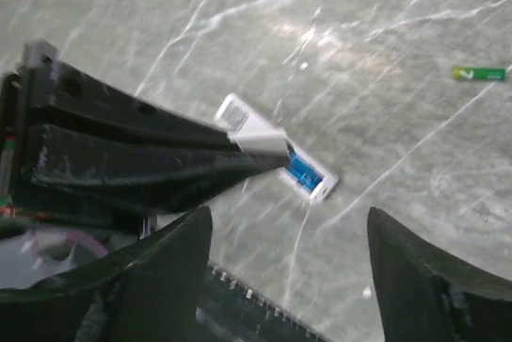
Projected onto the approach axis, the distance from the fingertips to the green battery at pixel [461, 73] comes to 20 centimetres.
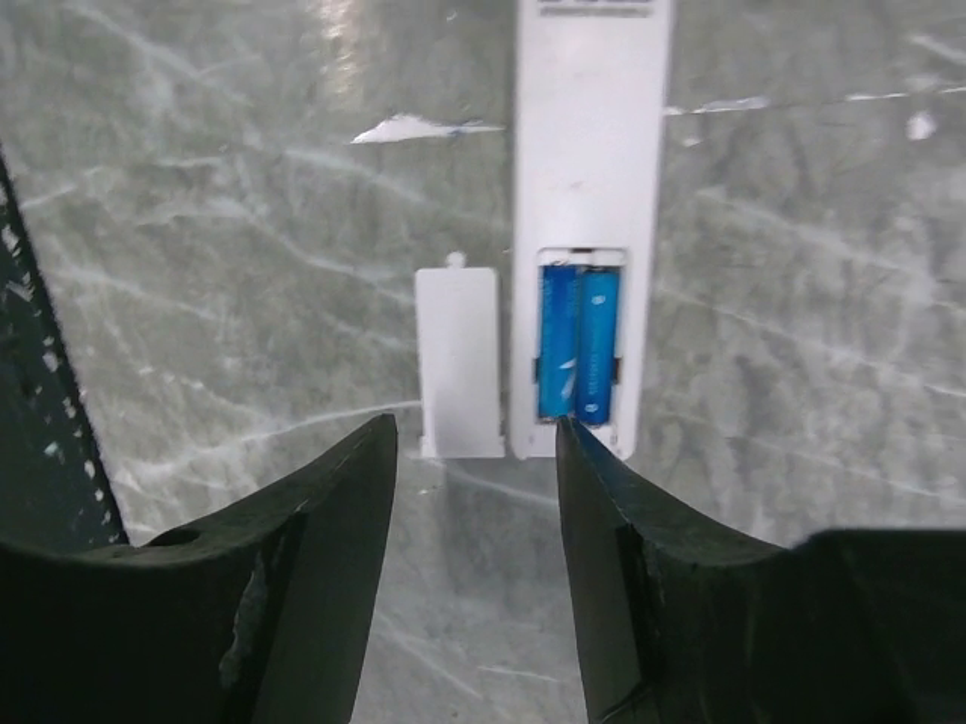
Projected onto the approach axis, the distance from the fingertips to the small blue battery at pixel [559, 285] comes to 3 centimetres.
